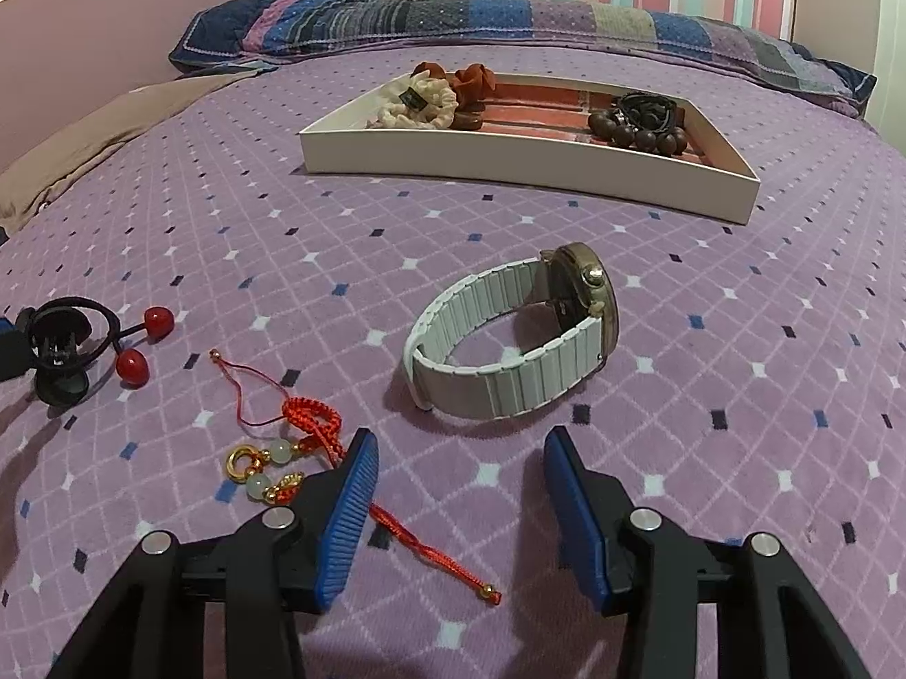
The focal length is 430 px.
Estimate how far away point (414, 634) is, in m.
0.09
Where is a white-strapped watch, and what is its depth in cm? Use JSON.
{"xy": [569, 279], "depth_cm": 13.9}
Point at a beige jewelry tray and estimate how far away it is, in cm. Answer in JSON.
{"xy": [710, 180], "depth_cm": 22.1}
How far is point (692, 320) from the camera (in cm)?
16.5
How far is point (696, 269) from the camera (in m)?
0.19
